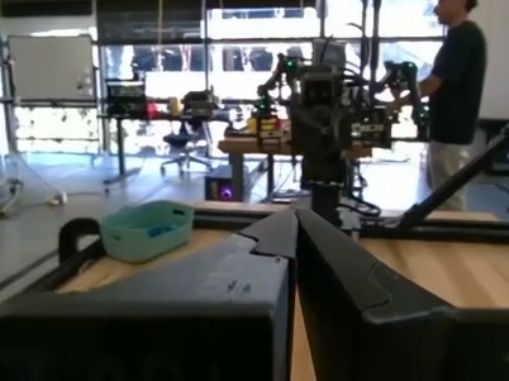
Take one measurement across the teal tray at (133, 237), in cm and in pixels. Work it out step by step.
Actual size ~ 14.7 cm
Edge pixels: (103, 241), (191, 223)
Apparent size = sqrt((191 - 103)**2 + (241 - 223)**2) = 90 px
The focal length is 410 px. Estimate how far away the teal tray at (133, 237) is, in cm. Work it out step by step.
Depth = focal length * actual size / apparent size = 410 * 14.7 / 90 = 67.0 cm
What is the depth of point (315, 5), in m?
4.399
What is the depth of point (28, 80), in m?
4.478
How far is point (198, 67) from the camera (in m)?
4.568
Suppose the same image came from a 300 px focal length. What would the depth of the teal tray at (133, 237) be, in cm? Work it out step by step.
Depth = focal length * actual size / apparent size = 300 * 14.7 / 90 = 49.0 cm
